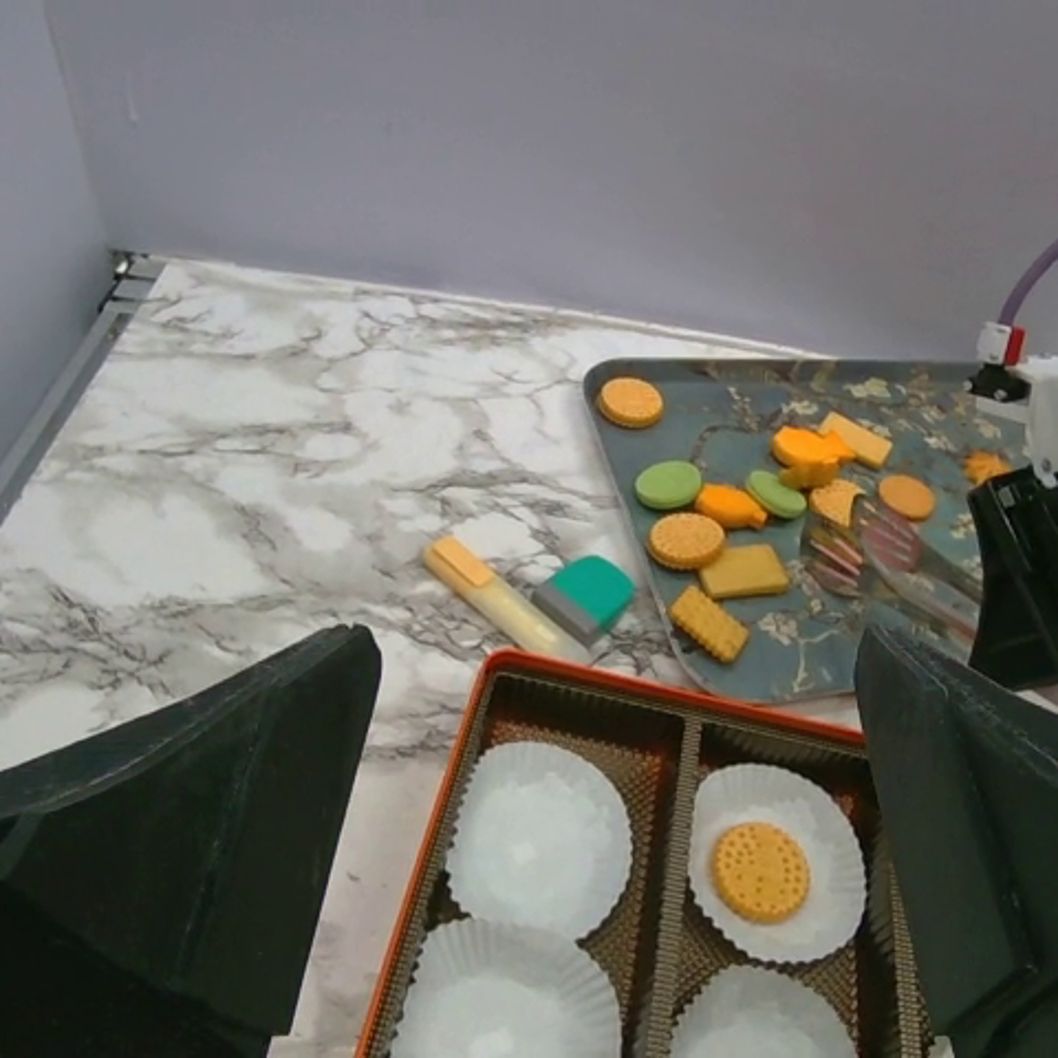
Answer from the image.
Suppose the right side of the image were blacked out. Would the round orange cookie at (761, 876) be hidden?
Yes
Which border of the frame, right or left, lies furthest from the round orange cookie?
Left
